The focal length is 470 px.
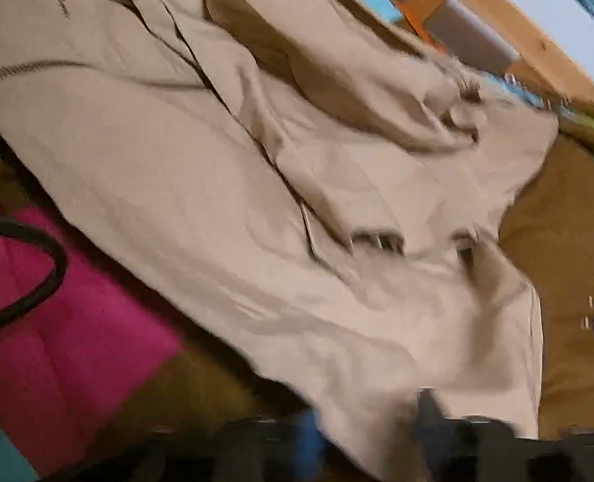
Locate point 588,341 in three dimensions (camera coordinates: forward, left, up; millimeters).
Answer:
(294, -214, -72)

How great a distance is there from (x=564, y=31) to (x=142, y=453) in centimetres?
80.5

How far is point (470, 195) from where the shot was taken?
367mm

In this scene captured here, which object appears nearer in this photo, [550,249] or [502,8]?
[550,249]

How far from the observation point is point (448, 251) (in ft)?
1.02

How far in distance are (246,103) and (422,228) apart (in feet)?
0.48

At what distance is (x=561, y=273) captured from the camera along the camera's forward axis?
35.5 cm

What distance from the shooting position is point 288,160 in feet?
0.93

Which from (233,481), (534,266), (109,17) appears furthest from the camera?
(534,266)

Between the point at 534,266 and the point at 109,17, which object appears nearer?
the point at 109,17

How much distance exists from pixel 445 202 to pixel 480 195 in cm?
5.7

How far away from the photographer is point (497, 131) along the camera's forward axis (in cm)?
44.3

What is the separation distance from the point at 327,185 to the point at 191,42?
158 millimetres

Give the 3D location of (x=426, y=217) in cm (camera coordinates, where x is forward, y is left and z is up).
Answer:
(32.1, -9.0, 1.7)

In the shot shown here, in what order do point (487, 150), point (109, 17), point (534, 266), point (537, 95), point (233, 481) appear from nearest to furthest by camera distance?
1. point (233, 481)
2. point (109, 17)
3. point (534, 266)
4. point (487, 150)
5. point (537, 95)

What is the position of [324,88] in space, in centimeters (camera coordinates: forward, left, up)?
(36.2, -1.9, 12.2)

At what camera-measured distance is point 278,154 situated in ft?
0.94

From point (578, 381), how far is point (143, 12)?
404mm

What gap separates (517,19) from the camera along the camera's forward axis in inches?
23.35

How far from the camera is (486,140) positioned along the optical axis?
0.44m

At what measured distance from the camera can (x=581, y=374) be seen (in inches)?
9.58

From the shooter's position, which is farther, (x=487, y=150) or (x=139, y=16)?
(x=487, y=150)

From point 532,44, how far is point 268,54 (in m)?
0.46
